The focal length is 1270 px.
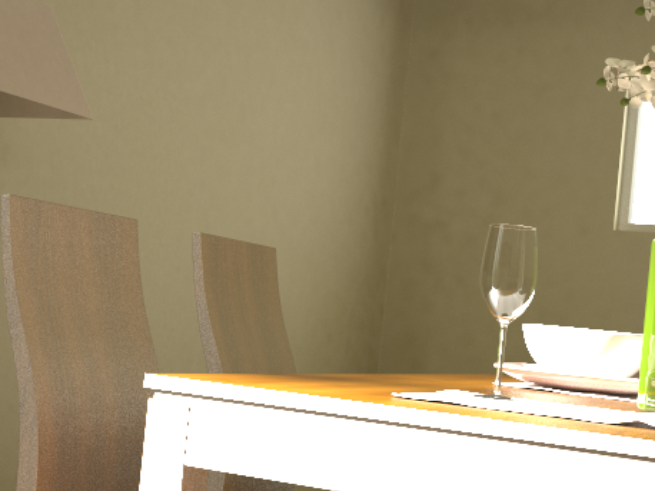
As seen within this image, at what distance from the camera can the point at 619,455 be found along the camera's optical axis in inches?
50.8

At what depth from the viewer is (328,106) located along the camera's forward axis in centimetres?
700

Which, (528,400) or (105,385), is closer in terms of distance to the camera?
(528,400)

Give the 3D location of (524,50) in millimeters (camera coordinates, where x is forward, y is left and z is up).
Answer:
(7699, -1177, 1165)

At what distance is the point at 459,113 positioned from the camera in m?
7.83

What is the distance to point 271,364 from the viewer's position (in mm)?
2617

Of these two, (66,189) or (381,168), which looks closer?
(66,189)

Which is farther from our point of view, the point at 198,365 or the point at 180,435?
the point at 198,365

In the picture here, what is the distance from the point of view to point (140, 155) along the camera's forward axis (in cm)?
536

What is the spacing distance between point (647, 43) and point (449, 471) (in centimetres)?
643

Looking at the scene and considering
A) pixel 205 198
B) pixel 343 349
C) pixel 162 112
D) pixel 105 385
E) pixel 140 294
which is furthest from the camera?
pixel 343 349

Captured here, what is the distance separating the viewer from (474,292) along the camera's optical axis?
7.69 meters

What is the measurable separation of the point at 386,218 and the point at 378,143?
49 centimetres

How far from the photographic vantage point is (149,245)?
215 inches

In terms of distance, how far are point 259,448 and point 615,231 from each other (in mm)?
6166

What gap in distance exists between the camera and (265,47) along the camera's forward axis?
20.7 feet

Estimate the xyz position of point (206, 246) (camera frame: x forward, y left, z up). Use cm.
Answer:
(246, 24, 0)

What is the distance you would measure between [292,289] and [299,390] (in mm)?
5242

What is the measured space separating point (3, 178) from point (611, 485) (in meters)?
3.62

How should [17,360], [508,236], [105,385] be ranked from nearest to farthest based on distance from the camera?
[508,236] < [17,360] < [105,385]

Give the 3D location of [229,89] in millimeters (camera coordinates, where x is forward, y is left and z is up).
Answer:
(6007, 464, 736)

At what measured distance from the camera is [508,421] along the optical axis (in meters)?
1.33

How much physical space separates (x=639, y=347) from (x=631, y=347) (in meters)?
0.02
